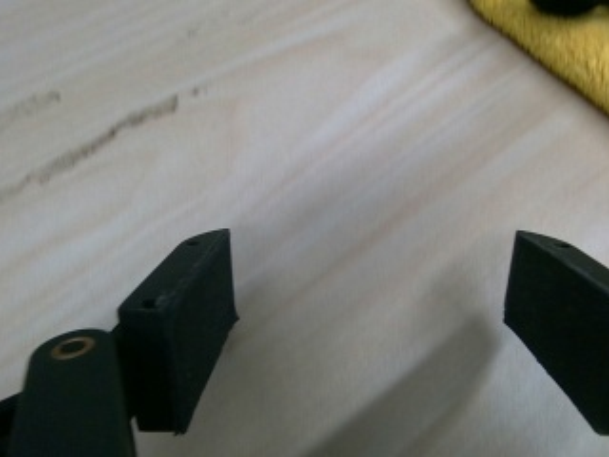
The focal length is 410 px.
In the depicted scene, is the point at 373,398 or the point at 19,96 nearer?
the point at 373,398

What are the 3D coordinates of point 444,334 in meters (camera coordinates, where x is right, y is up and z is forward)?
(0.038, -0.028, 0.108)

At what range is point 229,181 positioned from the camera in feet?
0.413

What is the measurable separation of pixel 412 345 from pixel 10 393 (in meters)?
0.101

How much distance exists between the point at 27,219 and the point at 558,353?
0.455 ft

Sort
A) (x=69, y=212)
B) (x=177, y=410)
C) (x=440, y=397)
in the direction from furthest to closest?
(x=69, y=212), (x=440, y=397), (x=177, y=410)

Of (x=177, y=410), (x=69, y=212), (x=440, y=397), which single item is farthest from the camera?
(x=69, y=212)

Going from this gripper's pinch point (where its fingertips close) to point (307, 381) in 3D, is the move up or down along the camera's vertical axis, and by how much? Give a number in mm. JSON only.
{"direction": "down", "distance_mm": 31}

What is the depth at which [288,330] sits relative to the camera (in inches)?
4.33

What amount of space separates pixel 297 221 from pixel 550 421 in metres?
0.085

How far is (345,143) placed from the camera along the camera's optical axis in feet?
0.425

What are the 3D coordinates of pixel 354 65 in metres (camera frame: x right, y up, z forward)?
(0.017, 0.056, 0.140)

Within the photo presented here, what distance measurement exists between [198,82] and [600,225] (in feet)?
0.441

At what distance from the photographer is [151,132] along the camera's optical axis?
133mm

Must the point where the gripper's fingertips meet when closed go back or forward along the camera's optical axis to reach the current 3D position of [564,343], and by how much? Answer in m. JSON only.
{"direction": "back", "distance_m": 0.039}

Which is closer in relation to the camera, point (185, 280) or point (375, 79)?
point (185, 280)

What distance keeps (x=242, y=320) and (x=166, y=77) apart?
0.280ft

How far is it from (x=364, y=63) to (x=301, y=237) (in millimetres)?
67

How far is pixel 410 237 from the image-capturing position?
0.118 m

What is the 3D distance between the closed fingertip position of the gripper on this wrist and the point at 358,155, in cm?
3.4

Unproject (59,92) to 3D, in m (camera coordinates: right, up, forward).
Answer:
(-0.079, 0.044, 0.139)

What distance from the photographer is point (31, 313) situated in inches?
4.48

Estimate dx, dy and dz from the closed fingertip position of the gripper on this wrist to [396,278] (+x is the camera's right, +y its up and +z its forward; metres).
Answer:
(0.008, -0.007, 0.001)

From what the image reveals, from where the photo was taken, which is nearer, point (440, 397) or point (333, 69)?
point (440, 397)

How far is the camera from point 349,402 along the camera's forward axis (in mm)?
103

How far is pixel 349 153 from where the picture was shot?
128mm

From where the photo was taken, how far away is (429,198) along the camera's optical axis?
0.122 m
